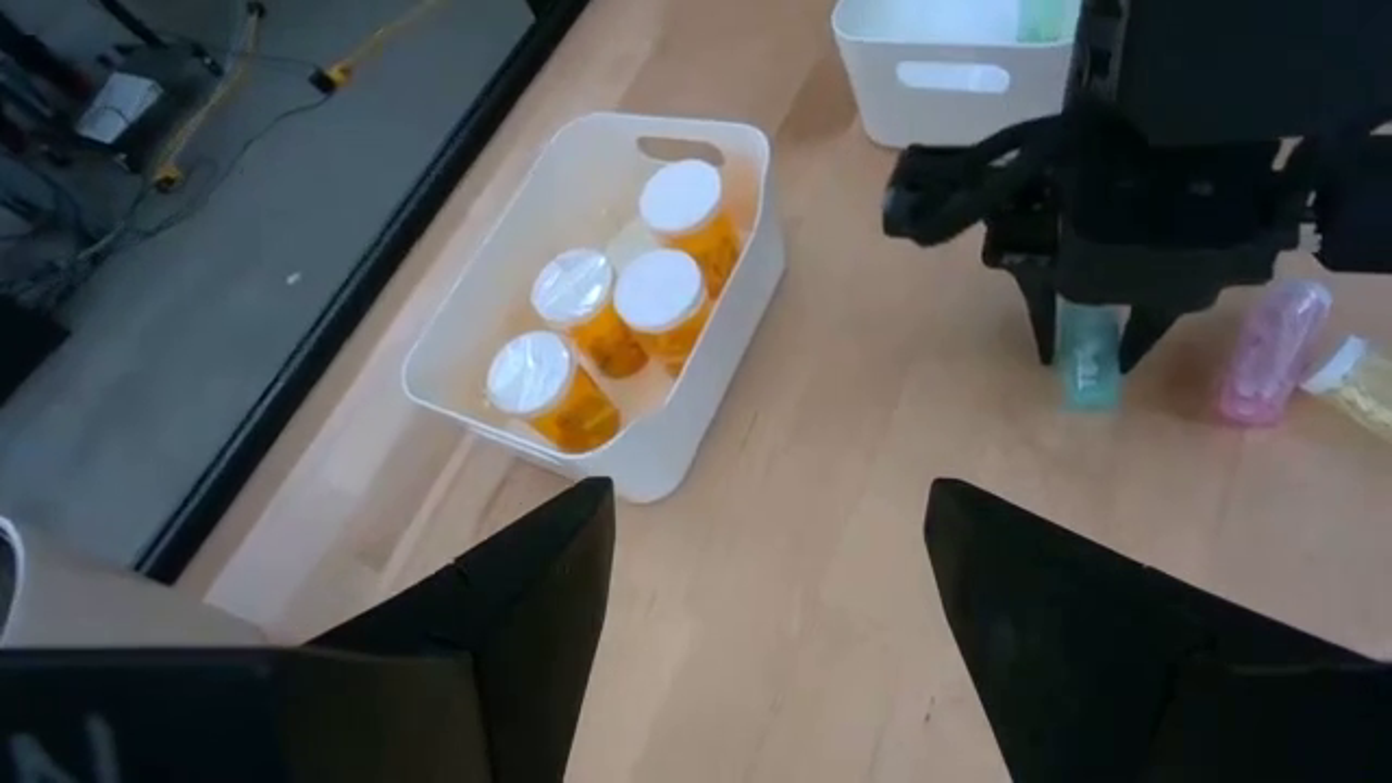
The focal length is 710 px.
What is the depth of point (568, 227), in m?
0.438
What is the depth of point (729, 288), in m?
0.355
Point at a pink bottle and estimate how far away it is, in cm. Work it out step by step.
Pixel: (1288, 316)
Endpoints: (1241, 423), (1301, 281)
Apparent size = √((1301 − 1241)² + (423 − 281)²) = 154 px
True size ≈ 6.6 cm
Depth = focal length × true size ÷ apparent size = 710 × 6.6 ÷ 154 = 30.4 cm
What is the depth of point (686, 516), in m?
0.366
